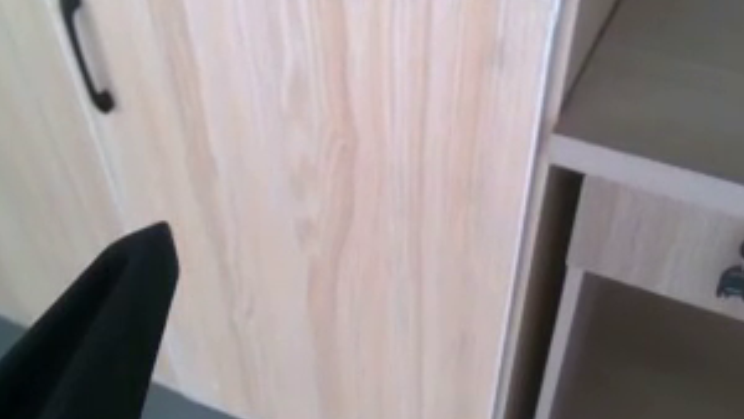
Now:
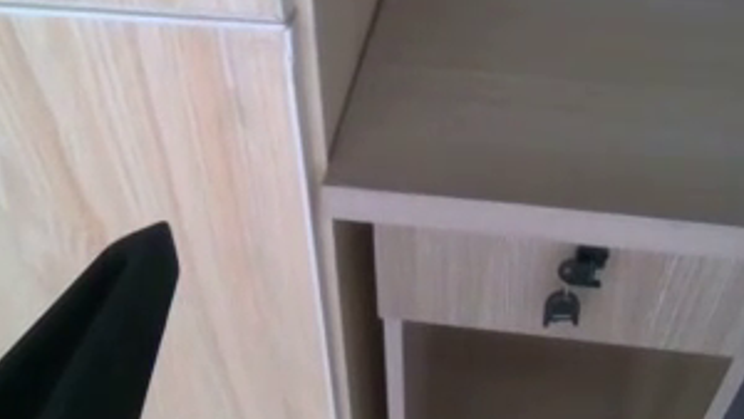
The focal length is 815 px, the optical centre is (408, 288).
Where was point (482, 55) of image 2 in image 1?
[708, 52]
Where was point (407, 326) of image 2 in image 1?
[588, 278]
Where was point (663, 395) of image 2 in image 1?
out of view
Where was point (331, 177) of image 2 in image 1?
[558, 127]
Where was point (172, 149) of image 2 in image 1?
[434, 81]
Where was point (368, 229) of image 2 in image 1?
[578, 179]
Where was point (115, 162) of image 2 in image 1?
[384, 84]
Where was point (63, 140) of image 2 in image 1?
[349, 58]
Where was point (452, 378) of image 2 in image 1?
[601, 360]
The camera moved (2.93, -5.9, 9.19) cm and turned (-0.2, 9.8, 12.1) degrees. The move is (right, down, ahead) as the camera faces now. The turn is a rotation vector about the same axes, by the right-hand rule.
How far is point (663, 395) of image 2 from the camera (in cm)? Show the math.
In image 1: out of view, so can't triangulate
Depth by eye ≈ 82.9 cm
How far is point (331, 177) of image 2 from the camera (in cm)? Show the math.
In image 1: (558, 127)
Lens distortion: small
With the camera's turn undone = (558, 127) rotated by (0.2, -9.8, -12.1) degrees = (381, 113)
Parallax in y = 113 − 177 = -64 px
Pixels from centre = 113 − 288 = -175 px
Depth = (focal length × move down − pixels from centre × move ahead) / parallax = (815 × (-5.9) − (-175) × 9.19) / (-64) = (-4808.5 − (-1608.25)) / (-64) = -3200.25 / (-64) = 50.0 cm
